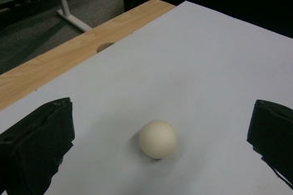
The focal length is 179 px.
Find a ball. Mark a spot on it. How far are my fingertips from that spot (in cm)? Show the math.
Where the fingertips would meet: pixel (160, 109), depth ≈ 11.2 cm
Ball: pixel (157, 138), depth ≈ 17.1 cm
Forward = object depth - fingertip depth = 17.1 - 11.2 = 5.9 cm
Right of the fingertips ≈ 0.3 cm
Down from the fingertips ≈ 3.2 cm
Total distance = sqrt(forward^2 + right^2 + down^2) = sqrt(5.9^2 + 0.3^2 + 3.2^2) = 6.7 cm
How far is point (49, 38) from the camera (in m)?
1.373
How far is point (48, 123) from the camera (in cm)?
6.9
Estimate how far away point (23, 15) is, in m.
1.576
